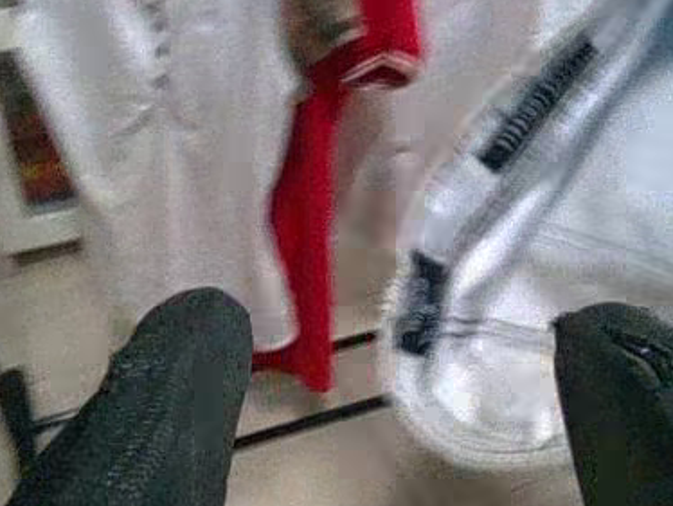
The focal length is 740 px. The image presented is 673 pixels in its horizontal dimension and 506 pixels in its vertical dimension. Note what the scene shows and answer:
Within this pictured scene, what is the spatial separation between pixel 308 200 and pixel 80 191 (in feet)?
0.803

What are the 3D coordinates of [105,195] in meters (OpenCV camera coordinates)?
(-0.242, -0.059, 0.769)

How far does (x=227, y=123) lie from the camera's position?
0.673 meters

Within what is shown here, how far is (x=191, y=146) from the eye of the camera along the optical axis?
0.706 metres

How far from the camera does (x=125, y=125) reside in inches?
28.45

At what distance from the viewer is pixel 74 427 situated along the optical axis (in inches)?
2.62

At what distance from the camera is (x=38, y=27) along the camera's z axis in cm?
69.4

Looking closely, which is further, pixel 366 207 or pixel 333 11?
pixel 366 207

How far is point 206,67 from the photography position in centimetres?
65.1

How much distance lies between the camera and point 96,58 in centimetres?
69.3

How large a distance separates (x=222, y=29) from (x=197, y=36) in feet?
0.090

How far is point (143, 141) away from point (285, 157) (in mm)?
143

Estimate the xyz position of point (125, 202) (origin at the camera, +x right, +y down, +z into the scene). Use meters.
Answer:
(-0.222, -0.052, 0.771)

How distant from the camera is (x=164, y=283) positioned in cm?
81.1

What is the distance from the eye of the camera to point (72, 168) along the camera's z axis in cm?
75.3

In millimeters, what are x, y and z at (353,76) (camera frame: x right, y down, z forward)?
(15, -152, 639)

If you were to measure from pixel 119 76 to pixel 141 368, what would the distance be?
0.669 meters

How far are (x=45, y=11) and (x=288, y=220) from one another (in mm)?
302

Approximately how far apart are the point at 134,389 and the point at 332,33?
55.9 centimetres
